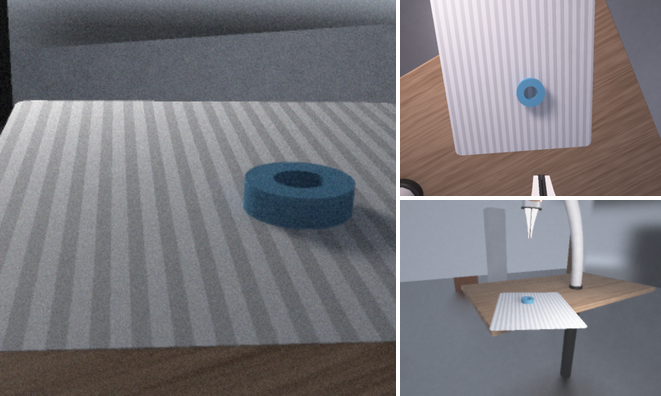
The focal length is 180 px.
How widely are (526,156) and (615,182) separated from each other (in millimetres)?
264

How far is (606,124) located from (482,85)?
1.069 feet

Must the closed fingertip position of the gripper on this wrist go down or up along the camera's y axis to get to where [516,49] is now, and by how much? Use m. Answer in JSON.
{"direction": "up", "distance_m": 0.177}

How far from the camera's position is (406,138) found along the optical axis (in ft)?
1.475

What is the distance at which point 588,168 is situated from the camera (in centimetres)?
49.5

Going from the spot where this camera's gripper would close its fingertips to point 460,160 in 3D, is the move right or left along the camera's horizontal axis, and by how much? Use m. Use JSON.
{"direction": "left", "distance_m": 0.189}

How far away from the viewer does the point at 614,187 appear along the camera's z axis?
0.514 meters

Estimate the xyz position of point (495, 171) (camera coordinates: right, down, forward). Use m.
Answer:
(-0.093, 0.195, 0.483)

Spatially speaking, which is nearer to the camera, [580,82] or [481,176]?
[580,82]

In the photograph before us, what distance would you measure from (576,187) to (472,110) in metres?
0.358

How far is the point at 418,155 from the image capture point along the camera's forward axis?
0.462 meters

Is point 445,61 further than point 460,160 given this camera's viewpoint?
No

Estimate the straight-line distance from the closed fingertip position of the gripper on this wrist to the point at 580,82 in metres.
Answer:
0.332

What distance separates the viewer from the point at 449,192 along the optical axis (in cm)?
49.2

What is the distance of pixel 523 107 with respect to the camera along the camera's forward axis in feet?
1.463

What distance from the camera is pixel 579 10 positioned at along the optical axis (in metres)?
0.400

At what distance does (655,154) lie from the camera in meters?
0.495

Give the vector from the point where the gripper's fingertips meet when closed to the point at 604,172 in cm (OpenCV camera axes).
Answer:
(19.5, 13.9, 35.7)

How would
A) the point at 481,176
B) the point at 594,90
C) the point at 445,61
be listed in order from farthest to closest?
the point at 481,176, the point at 594,90, the point at 445,61

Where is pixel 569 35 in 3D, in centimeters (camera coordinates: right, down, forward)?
(9.0, -14.2, 41.1)

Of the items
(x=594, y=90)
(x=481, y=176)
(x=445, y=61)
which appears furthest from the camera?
(x=481, y=176)

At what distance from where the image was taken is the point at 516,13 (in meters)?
0.395

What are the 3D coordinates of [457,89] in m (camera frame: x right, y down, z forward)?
(-0.171, -0.020, 0.427)

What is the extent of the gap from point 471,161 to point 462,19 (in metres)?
0.345

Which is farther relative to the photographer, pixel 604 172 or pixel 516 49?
pixel 604 172

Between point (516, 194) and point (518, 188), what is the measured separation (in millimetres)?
21

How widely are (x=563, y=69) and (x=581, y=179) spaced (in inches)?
12.26
